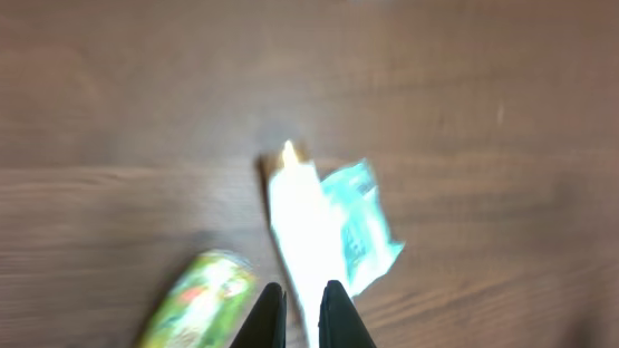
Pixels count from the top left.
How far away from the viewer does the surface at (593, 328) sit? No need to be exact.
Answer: Around 51 cm.
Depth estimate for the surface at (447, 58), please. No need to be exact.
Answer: Around 50 cm.
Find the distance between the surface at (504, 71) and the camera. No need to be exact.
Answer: Around 52 cm.
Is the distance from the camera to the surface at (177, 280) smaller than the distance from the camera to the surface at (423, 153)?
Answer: Yes.
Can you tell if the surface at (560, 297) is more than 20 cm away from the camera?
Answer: Yes.
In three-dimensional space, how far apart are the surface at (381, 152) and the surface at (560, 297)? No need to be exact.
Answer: Around 32 cm.
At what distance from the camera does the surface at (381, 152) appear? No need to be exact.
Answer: Around 45 cm.
